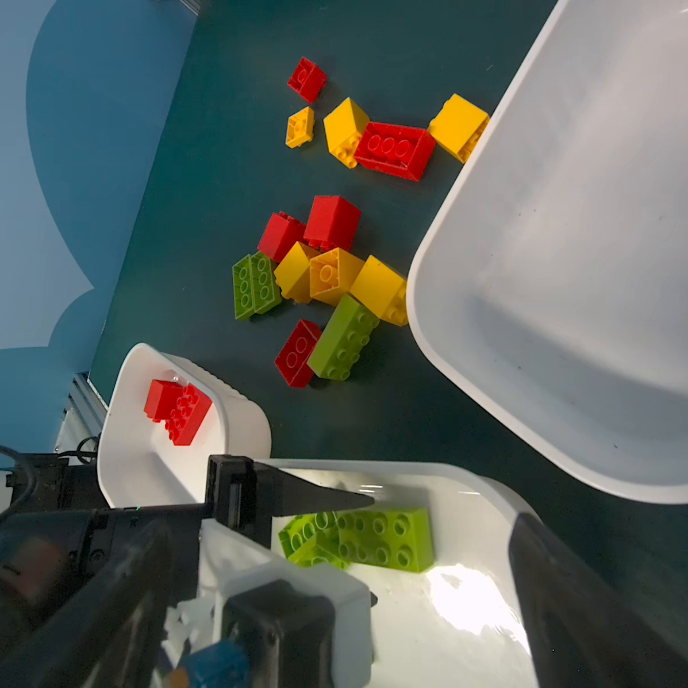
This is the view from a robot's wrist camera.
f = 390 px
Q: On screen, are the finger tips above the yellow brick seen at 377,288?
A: No
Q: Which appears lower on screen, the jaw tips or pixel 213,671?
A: Pixel 213,671
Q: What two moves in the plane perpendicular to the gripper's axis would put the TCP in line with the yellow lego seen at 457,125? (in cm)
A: 9.6 centimeters right, 7.7 centimeters up
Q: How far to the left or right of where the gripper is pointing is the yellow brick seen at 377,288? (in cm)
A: 3.6 centimeters right
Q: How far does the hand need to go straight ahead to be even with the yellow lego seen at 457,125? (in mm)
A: About 253 millimeters
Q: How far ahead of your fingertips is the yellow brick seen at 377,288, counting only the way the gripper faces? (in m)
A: About 0.201 meters
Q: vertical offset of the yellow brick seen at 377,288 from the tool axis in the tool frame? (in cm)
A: 2.3 centimeters down
